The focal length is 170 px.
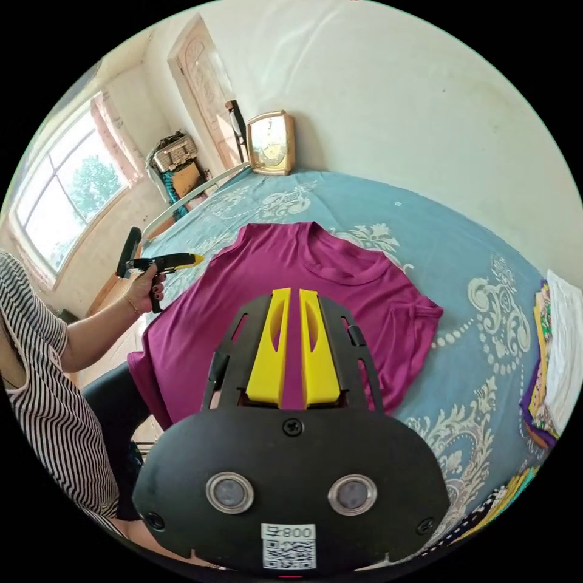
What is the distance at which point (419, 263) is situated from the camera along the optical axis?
366mm

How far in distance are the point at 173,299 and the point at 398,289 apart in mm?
676

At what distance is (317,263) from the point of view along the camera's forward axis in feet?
1.437

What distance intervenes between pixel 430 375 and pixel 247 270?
1.708 ft

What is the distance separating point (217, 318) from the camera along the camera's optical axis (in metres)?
0.419

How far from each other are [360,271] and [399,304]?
0.122m

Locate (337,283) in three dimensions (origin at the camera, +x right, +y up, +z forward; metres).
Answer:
(0.104, 0.030, 0.391)

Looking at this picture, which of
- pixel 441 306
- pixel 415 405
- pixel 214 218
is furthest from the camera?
pixel 214 218

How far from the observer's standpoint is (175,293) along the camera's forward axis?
0.527 meters

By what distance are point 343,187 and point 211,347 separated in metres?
0.779

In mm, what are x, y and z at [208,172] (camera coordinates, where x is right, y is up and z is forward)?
(-1276, 1863, 1972)

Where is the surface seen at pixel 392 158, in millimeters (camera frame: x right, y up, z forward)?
(419, 581, 502)

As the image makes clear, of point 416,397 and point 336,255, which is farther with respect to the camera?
point 336,255

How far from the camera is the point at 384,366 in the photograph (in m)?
0.267

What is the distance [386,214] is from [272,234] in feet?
1.305

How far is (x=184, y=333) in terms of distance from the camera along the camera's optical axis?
41.5 centimetres

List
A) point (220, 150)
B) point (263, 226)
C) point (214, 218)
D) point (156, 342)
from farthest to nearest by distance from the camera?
point (220, 150), point (214, 218), point (263, 226), point (156, 342)

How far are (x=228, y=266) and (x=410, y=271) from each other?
0.531m

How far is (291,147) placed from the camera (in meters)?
0.760

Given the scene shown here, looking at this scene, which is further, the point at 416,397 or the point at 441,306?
the point at 441,306

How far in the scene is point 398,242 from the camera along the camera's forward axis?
0.418 m

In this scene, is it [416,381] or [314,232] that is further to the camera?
[314,232]

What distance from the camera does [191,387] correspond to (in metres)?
0.324
